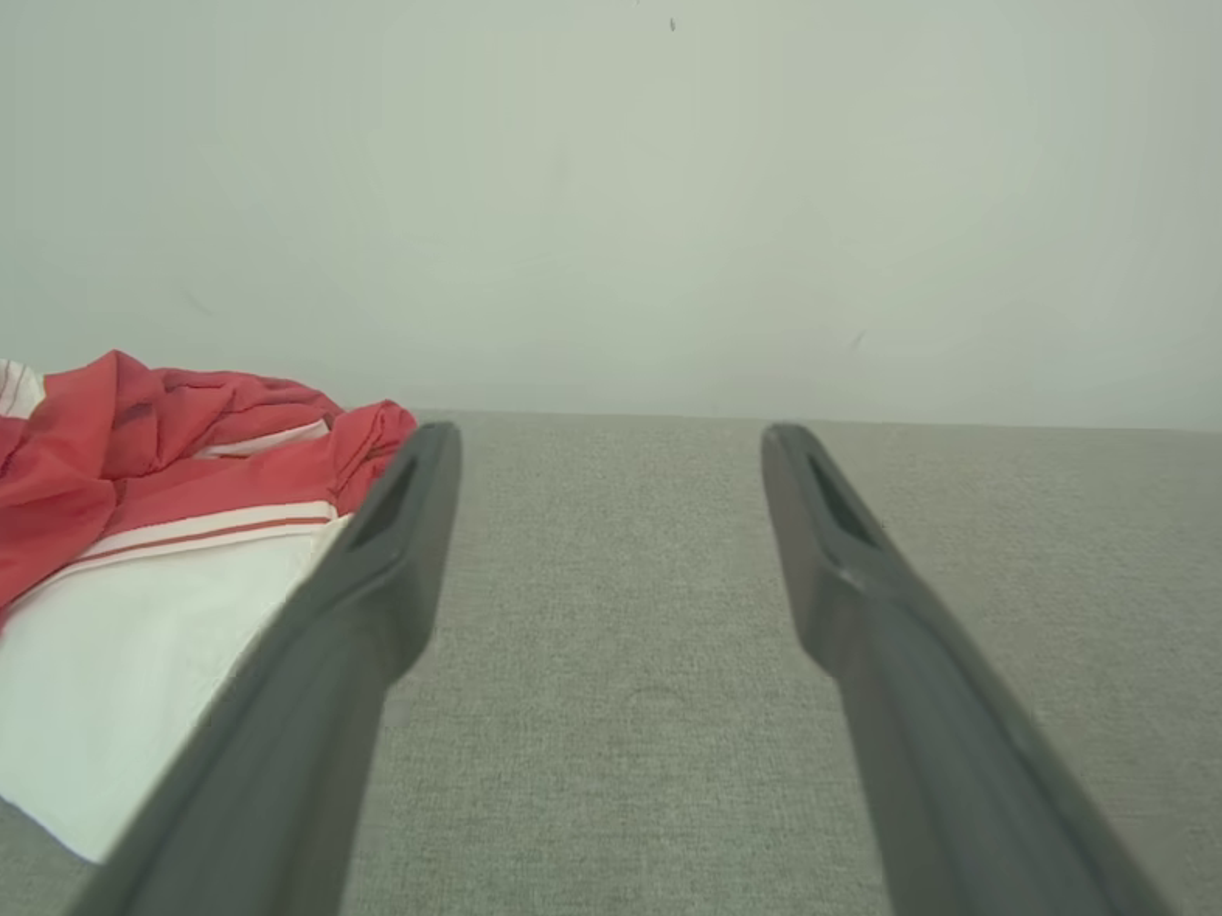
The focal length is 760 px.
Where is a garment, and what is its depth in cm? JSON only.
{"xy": [76, 474], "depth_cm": 26.8}
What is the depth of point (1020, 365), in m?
0.67
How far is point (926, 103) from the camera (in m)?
0.59
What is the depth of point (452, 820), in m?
0.23
